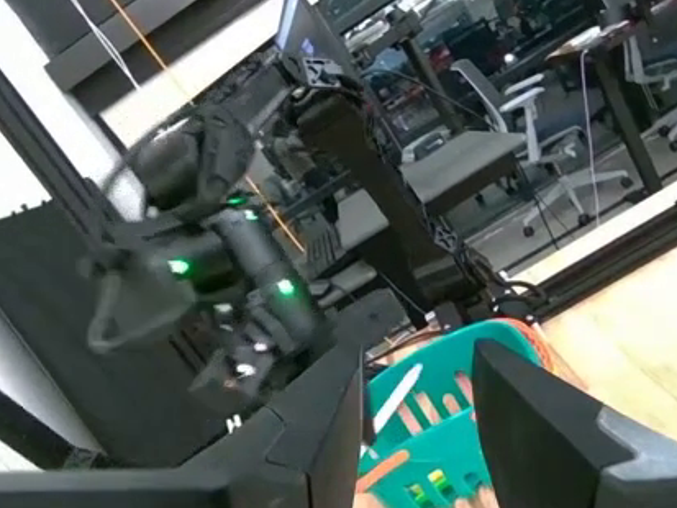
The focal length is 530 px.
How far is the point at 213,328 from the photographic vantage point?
1.139 feet

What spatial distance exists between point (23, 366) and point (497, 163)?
9.476 ft

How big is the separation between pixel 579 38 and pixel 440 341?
96.34 inches

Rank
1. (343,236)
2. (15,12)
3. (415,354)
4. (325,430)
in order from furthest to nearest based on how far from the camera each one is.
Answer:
(15,12) → (343,236) → (415,354) → (325,430)

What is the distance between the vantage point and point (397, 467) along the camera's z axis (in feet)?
1.569

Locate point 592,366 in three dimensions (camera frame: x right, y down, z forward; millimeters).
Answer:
(286, 126, 576)

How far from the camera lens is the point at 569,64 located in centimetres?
265.7

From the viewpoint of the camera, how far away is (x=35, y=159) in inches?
26.48

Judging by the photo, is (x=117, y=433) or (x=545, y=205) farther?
(x=545, y=205)

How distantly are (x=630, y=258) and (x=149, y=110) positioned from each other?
137.61 inches

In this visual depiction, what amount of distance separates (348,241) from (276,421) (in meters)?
1.161

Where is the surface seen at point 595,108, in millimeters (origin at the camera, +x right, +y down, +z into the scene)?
(1535, -863, 3086)

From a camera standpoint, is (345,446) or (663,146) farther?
(663,146)

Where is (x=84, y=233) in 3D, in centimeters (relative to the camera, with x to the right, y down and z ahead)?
(-32.0, -2.5, 69.5)

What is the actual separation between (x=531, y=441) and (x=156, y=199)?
1.078ft

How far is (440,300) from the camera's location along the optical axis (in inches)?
27.93

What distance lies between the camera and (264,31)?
3467 mm

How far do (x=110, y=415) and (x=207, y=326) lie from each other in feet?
9.819

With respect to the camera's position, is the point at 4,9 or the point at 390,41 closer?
the point at 390,41

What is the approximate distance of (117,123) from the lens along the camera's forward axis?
367.2cm

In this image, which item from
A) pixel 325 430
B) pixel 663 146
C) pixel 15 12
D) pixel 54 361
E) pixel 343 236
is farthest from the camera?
pixel 15 12

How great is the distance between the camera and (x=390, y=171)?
636 millimetres

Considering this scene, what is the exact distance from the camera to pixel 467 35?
3.442 m
